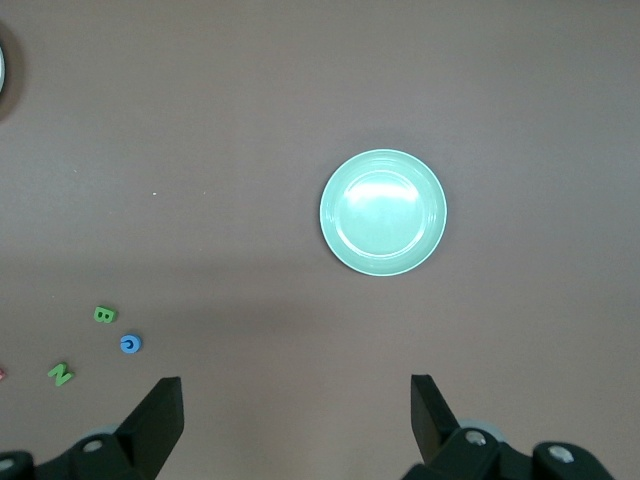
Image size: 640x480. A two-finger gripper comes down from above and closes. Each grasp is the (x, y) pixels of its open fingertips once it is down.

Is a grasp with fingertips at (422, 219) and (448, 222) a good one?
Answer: Yes

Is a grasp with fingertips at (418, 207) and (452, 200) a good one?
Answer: Yes

